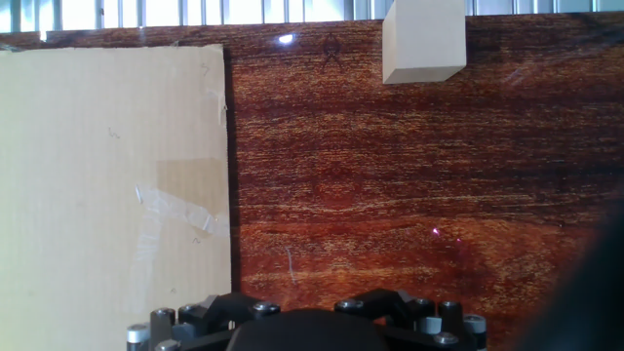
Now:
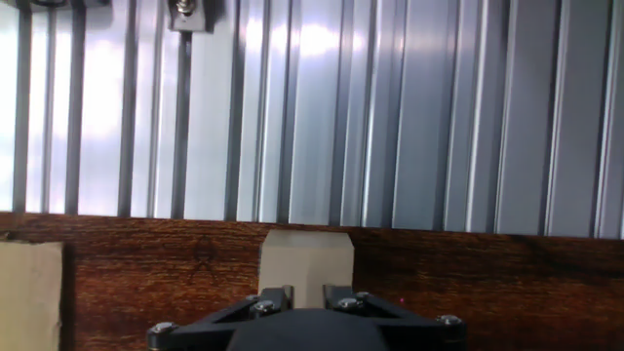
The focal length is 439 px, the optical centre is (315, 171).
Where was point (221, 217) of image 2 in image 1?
[342, 19]
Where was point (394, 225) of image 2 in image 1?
[479, 13]
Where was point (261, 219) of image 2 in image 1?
[373, 18]
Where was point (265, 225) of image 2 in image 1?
[377, 21]
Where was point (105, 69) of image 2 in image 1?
out of view
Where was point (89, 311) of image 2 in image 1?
[245, 101]
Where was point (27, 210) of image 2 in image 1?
[190, 24]
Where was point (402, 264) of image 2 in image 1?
[487, 43]
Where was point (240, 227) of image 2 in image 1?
[357, 25]
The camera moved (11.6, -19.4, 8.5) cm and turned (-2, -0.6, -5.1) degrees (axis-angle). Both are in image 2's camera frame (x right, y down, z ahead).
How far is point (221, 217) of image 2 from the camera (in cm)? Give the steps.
Match in image 1: (342, 19)
Lens distortion: small
With the camera's turn undone = (342, 19) rotated by (2, 0.6, 5.1) degrees = (361, 5)
Shift in y = 5 - 217 = -212 px
Pixels from centre = 5 - 171 = -166 px
Depth = (focal length * move down - pixels from centre * move ahead) / shift = (439 * (-19.4) - (-166) * 8.5) / (-212) = (-8516.6 - (-1411)) / (-212) = -7105.6 / (-212) = 33.5 cm
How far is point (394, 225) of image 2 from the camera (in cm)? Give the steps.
Match in image 1: (479, 13)
Lens distortion: small
With the camera's turn undone = (479, 13) rotated by (2, 0.6, 5.1) degrees = (501, 11)
Shift in y = 11 - 225 = -214 px
Pixels from centre = 11 - 171 = -160 px
Depth = (focal length * move down - pixels from centre * move ahead) / shift = (439 * (-19.4) - (-160) * 8.5) / (-214) = (-8516.6 - (-1360)) / (-214) = -7156.6 / (-214) = 33.4 cm
